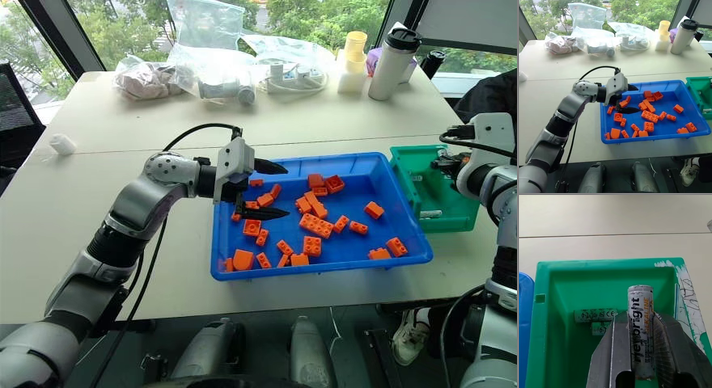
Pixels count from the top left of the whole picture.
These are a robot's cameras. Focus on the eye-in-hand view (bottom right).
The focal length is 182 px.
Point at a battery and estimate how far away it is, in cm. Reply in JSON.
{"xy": [641, 333], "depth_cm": 8.6}
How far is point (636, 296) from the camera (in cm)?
9.2
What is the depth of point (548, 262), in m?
0.137
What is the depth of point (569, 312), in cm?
18.7
